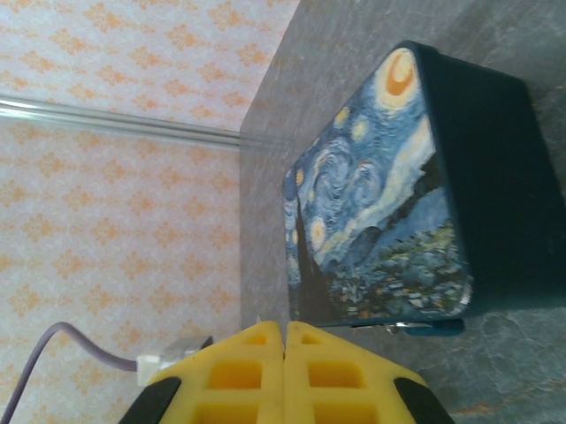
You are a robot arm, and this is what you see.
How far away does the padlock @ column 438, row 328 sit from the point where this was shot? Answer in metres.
Approx. 0.200 m

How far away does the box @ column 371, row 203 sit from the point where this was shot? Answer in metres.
Approx. 0.179 m

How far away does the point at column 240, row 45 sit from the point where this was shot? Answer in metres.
Approx. 0.618 m

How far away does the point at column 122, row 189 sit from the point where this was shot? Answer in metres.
Approx. 0.779 m

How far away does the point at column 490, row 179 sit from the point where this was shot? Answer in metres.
Approx. 0.144 m

